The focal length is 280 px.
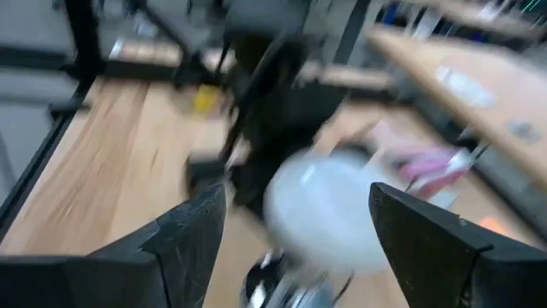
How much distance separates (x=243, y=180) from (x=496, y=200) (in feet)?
1.671

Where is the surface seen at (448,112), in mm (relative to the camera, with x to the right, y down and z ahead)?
(428, -101, 689)

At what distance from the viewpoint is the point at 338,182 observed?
0.631ft

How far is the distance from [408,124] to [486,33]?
89.84 inches

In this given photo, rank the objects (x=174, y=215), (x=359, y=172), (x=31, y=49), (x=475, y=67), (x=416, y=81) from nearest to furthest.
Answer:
1. (x=174, y=215)
2. (x=359, y=172)
3. (x=31, y=49)
4. (x=416, y=81)
5. (x=475, y=67)

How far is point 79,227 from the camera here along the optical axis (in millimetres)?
311

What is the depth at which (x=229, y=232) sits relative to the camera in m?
0.347

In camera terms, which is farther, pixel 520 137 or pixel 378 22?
pixel 378 22

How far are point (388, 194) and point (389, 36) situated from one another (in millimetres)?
1074

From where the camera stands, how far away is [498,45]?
2303mm

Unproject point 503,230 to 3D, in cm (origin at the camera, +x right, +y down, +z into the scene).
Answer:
(36.2, 12.0, 44.2)

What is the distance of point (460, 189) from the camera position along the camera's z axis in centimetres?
50.6

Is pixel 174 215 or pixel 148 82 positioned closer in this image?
pixel 174 215

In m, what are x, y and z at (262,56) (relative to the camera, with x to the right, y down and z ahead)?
(-0.010, -0.083, 0.240)

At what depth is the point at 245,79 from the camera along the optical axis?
257 millimetres

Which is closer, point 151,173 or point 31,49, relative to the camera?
point 151,173

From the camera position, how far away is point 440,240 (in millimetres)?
70

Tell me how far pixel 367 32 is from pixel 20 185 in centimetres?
106.7

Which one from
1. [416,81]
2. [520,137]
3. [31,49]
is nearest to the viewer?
[31,49]

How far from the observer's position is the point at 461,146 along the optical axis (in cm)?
59.0

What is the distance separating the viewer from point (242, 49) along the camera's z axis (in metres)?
0.243

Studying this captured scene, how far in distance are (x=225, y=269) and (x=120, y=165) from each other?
21.1cm

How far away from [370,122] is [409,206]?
553 millimetres
